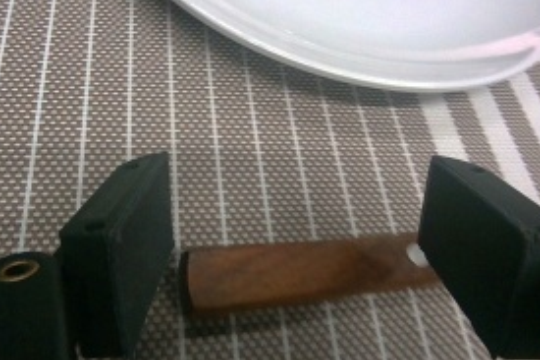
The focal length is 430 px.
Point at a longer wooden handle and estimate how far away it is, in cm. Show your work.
Pixel: (246, 276)
Opposite edges: (306, 242), (310, 301)
Size in the image = √((310 − 306)² + (301 − 242)²) = 59 px
Physical size ≈ 1.5 cm
Distance = focal length × physical size / size in the image = 430 × 1.5 / 59 = 10.9 cm
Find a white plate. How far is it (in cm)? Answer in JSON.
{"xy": [401, 12], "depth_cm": 17.6}
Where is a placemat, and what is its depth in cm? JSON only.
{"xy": [95, 81], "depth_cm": 13.4}
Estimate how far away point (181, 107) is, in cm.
13.6
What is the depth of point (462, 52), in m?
0.162
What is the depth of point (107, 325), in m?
0.068
